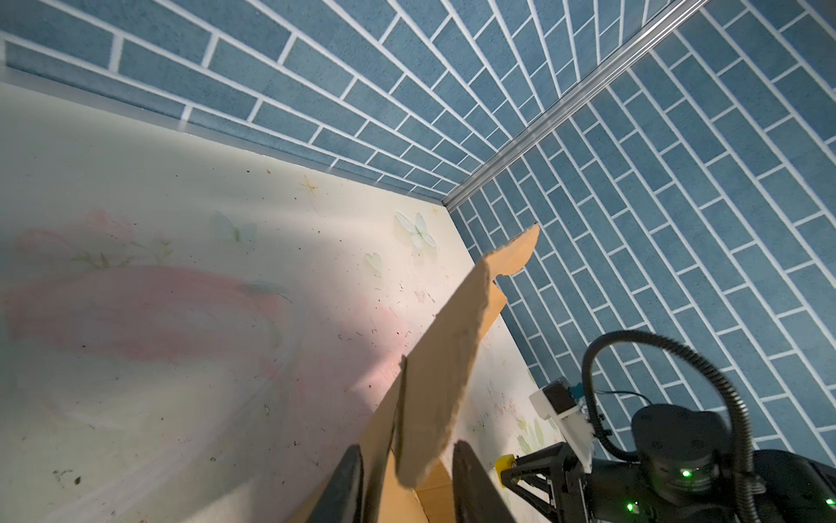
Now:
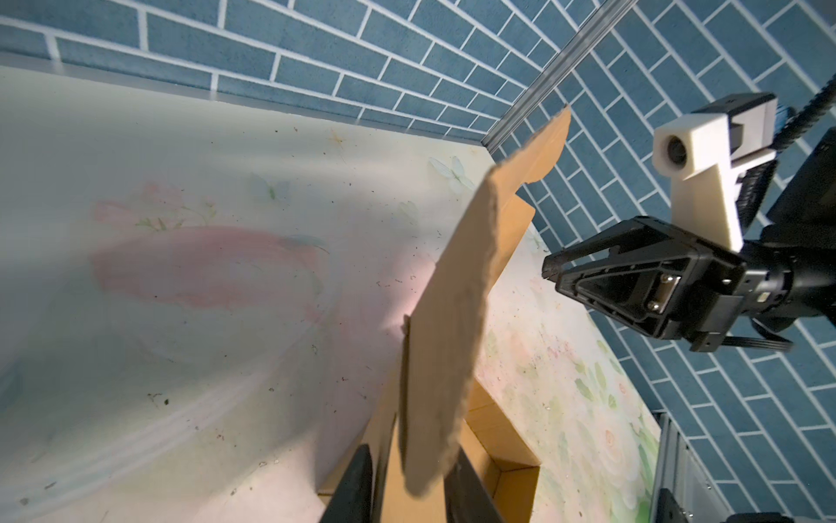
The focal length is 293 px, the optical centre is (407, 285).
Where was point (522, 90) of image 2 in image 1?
[479, 164]
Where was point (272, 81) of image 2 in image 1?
[249, 122]
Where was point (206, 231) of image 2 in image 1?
[156, 271]
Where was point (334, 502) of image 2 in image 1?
on the gripper
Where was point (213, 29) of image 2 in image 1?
[195, 66]
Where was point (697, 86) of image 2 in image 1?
[615, 188]
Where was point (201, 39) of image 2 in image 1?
[181, 73]
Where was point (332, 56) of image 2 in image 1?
[314, 110]
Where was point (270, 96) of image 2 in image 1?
[245, 135]
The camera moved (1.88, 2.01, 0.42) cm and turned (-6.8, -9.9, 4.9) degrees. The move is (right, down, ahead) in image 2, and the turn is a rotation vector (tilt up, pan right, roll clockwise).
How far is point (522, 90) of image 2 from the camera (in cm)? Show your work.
In image 1: (479, 164)
Lens distortion: small, but non-square pixels can throw off triangulation
Depth ≈ 68.0 cm
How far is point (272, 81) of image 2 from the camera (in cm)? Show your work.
In image 1: (249, 122)
Lens distortion: small, but non-square pixels can throw off triangulation
Depth ≈ 37.9 cm
